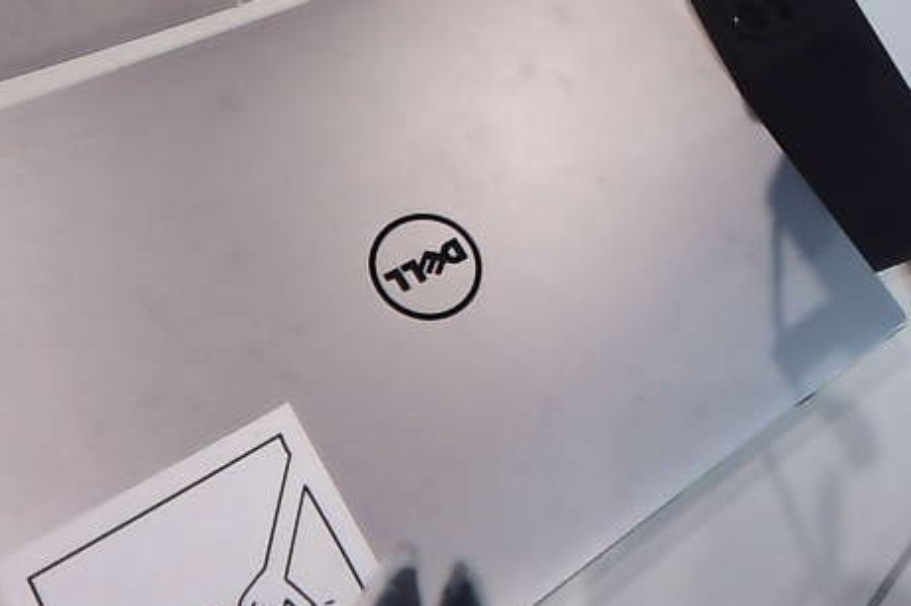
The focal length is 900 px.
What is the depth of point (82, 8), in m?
1.094
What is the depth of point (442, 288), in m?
0.315
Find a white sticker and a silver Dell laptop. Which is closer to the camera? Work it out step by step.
White sticker: pixel (199, 593), depth ≈ 26.0 cm
Silver Dell laptop: pixel (464, 208), depth ≈ 32.9 cm
Compare the depths: 26.0 < 32.9
Closer: white sticker
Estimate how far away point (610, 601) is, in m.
0.305
